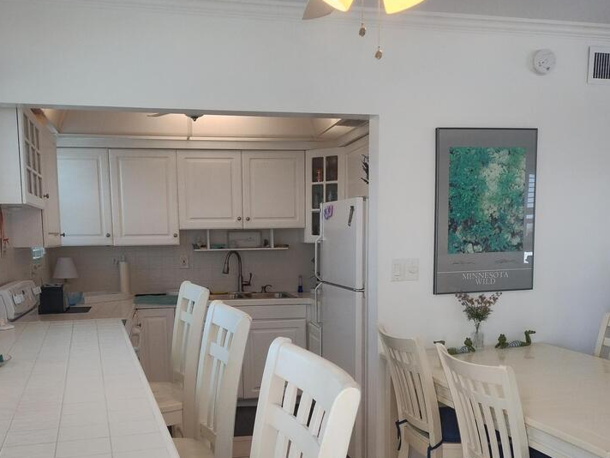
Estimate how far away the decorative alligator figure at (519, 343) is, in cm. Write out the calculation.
Edge pixels: (497, 339), (535, 333)
Physical span ≈ 22.7 cm
Span in pixels = √((535 - 497)² + (339 - 333)²) = 38 px
Focal length ≈ 630 px
Depth = focal length · physical span / span in pixels = 630 · 22.7 / 38 = 376.3 cm
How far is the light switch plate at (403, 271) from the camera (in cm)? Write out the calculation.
Edge pixels: (391, 270), (418, 270)
Physical span ≈ 15.4 cm
Span in pixels = 418 - 391 = 27 px
Depth = focal length · physical span / span in pixels = 630 · 15.4 / 27 = 359.3 cm
